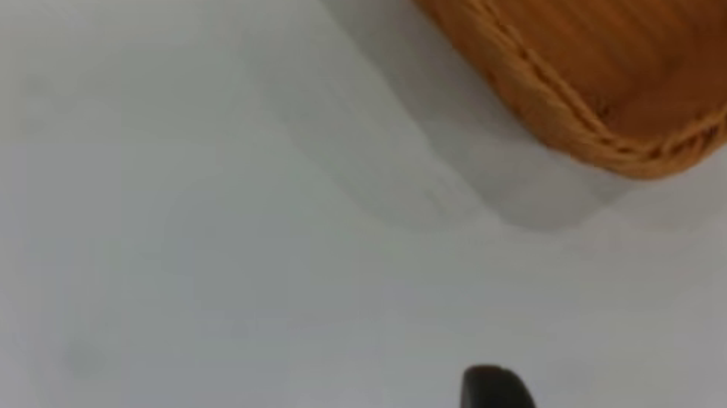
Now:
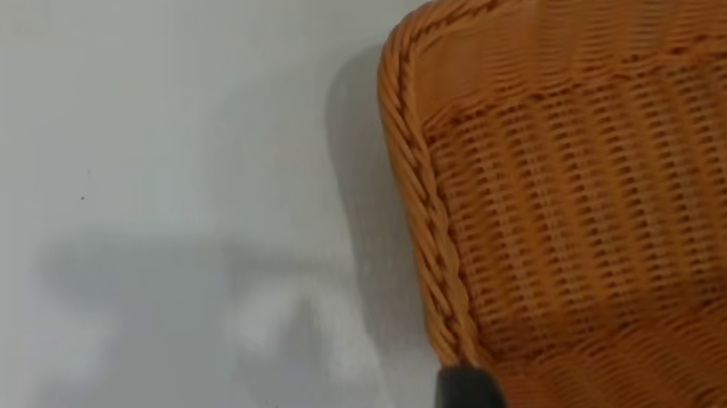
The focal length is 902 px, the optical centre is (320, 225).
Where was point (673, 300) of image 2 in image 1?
out of view
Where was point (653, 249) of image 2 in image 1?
out of view
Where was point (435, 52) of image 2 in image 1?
out of view
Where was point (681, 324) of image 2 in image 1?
out of view
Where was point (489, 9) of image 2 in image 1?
out of view
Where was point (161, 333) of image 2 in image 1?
out of view
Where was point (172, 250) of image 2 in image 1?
out of view
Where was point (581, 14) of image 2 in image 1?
out of view
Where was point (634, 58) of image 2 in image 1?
out of view
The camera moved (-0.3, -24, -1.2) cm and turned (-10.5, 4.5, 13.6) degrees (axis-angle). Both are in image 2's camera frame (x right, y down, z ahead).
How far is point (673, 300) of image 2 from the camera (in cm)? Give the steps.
Match in image 1: out of view, so can't triangulate
Depth by eye ≈ 45.2 cm
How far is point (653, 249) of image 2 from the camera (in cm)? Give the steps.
Match in image 1: out of view, so can't triangulate
Depth by eye ≈ 45.4 cm
